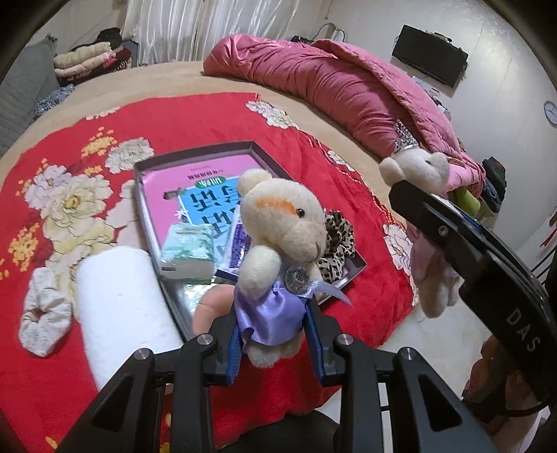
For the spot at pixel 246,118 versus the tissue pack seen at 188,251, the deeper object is the spot at pixel 246,118.
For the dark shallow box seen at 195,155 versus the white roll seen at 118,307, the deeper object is the dark shallow box.
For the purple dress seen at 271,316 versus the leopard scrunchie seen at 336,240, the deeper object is the leopard scrunchie.
